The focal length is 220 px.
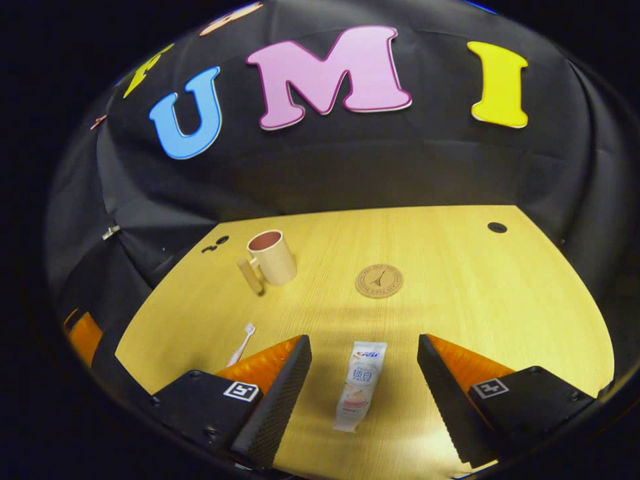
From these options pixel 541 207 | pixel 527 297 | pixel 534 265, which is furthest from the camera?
pixel 541 207

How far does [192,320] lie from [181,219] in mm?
575

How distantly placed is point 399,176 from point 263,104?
0.419 meters

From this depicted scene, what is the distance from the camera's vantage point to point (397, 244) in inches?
18.33

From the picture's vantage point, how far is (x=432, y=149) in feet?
1.410

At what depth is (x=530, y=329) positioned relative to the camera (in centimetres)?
17.6

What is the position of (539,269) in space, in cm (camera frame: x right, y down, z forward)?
(43.3, 6.4, 25.6)

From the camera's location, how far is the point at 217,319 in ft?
1.233

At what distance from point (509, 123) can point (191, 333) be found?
91.9 centimetres

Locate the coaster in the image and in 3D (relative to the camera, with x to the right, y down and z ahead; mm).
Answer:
[379, 281], at (107, 86, 377)

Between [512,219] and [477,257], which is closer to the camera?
[477,257]

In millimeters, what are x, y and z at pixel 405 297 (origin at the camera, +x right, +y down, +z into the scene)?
(140, 110, 329)

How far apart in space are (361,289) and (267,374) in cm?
29.8

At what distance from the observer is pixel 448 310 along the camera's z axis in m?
0.275

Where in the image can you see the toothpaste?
[360,385]

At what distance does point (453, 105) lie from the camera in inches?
12.85

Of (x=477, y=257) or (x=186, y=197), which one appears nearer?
(x=477, y=257)

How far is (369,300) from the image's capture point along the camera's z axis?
344 millimetres

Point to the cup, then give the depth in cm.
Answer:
(272, 257), 40.2 cm

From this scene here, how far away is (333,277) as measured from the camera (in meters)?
0.421
